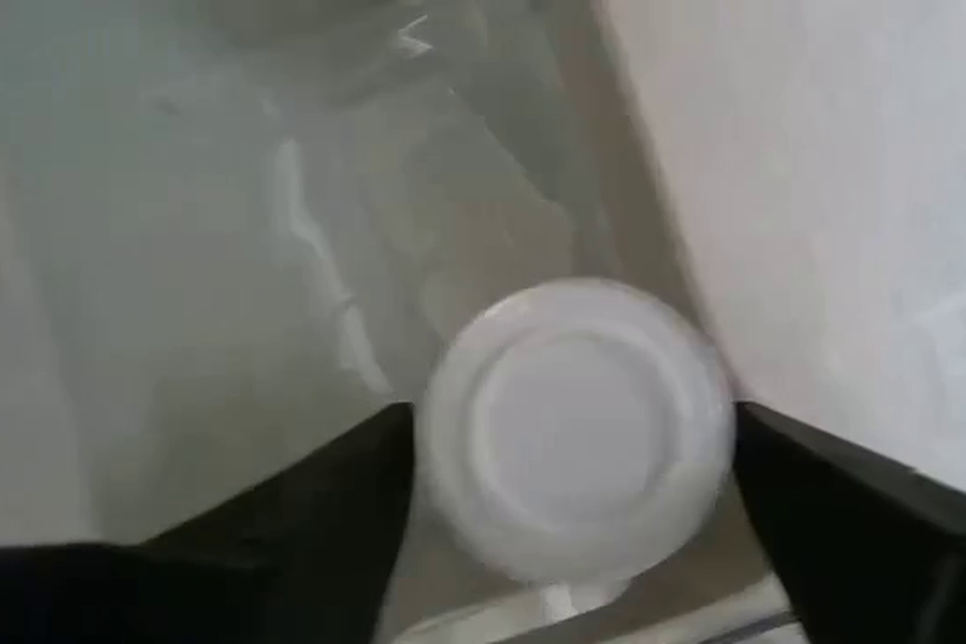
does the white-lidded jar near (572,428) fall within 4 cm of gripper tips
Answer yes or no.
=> yes
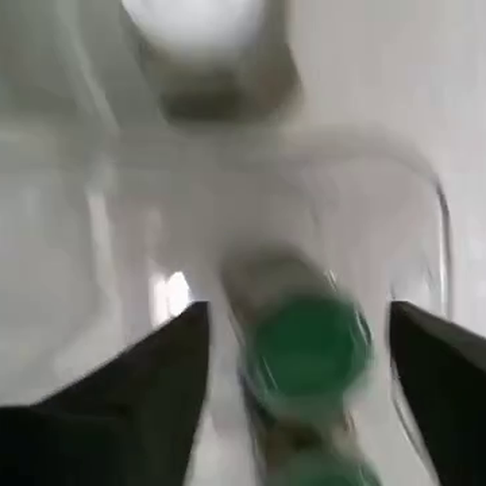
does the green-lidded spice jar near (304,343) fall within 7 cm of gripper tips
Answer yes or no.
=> yes
